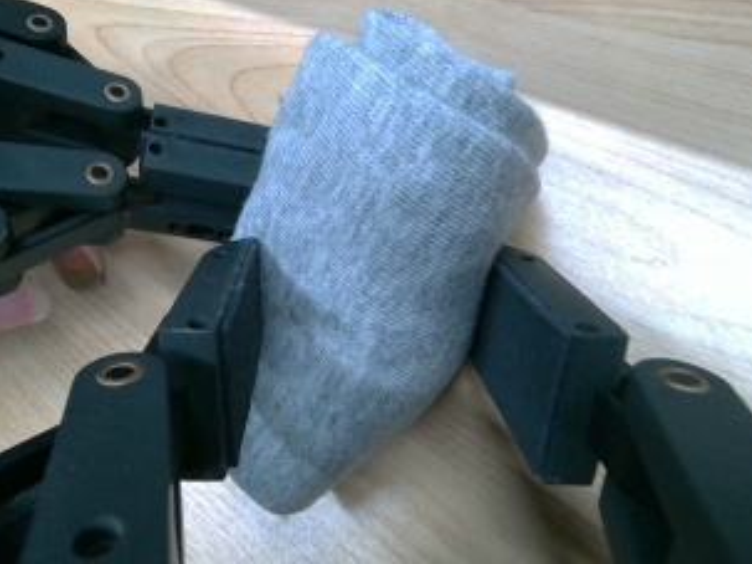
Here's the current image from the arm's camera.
Width across the grey knit cloth, please.
Options: 69mm | 41mm
=> 41mm
distance from camera to the grey knit cloth?
Options: 74mm | 48mm
=> 74mm
From end to end, how long is the grey knit cloth?
Options: 124mm | 202mm | 76mm
=> 76mm
